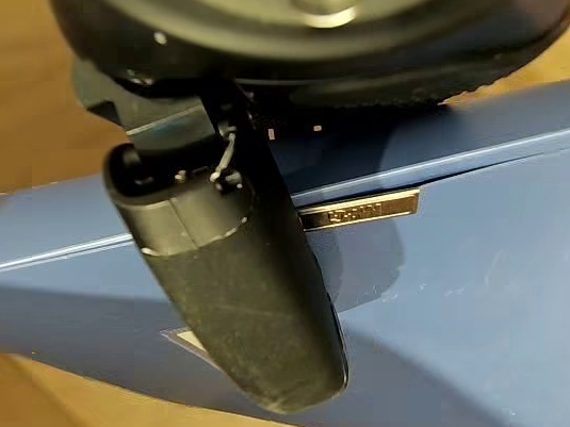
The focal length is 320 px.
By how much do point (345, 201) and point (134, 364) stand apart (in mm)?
119

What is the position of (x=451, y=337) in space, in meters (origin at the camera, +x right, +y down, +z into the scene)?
(0.068, 0.051, 0.129)

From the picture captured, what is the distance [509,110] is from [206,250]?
93 millimetres

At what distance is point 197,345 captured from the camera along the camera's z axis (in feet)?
0.44

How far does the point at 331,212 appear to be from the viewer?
0.09 meters

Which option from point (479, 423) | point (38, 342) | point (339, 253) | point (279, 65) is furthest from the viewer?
point (479, 423)

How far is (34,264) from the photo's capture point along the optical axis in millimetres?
103

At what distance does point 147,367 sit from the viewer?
146mm

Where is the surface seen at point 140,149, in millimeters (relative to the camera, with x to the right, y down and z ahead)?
(-27, -12, 61)

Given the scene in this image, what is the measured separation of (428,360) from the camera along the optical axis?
5.47 inches

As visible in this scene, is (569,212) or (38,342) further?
(38,342)

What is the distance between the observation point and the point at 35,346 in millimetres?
130

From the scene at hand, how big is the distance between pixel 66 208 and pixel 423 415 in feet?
0.62

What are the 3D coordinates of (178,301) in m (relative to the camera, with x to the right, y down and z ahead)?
(-0.022, 0.018, 0.068)

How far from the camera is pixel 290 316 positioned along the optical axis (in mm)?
72

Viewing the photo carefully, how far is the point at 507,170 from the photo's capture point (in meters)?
0.09

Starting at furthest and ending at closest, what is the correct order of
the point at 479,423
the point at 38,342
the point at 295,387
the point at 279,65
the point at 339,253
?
the point at 479,423 > the point at 38,342 > the point at 339,253 > the point at 295,387 > the point at 279,65

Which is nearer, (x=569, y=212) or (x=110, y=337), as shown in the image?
(x=569, y=212)

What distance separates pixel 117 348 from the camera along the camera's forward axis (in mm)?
134

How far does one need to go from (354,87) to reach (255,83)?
20 millimetres

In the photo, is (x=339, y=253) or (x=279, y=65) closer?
(x=279, y=65)

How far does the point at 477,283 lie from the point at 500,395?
0.08m
